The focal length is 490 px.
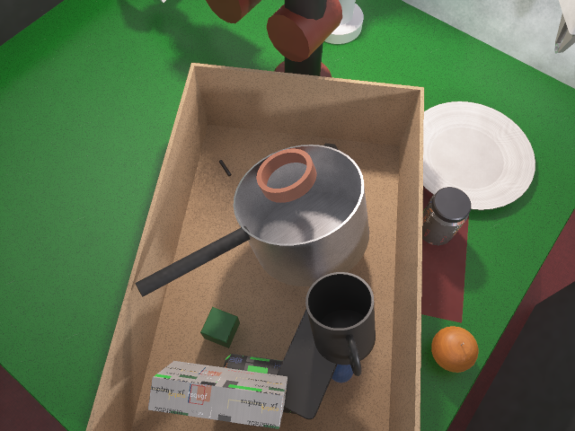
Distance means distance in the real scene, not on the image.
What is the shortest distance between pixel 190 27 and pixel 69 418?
83.3cm

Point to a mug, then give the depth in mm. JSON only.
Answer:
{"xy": [340, 311], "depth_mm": 715}

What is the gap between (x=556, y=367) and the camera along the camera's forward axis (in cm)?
124.6

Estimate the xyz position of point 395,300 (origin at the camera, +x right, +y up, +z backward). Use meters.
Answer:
(0.180, -0.142, -0.825)

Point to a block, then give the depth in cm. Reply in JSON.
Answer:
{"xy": [220, 327], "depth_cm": 77.6}

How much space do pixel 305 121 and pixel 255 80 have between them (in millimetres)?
136

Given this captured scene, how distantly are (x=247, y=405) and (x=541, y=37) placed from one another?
0.924m

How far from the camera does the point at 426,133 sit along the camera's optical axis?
3.238ft

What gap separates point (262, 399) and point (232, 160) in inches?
19.49

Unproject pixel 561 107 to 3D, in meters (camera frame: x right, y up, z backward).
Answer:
(0.571, 0.226, -1.032)

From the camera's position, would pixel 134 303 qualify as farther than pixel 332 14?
No

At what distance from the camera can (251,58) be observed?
3.560 ft

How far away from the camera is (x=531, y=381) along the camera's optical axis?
1348mm

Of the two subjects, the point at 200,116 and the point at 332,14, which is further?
the point at 200,116

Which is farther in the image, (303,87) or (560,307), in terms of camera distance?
(560,307)

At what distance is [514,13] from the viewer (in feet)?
3.333

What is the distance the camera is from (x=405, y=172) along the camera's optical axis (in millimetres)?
878

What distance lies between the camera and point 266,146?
0.980m

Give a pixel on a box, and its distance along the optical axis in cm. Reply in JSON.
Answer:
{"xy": [219, 394], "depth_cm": 61.1}

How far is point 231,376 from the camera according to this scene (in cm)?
66.3
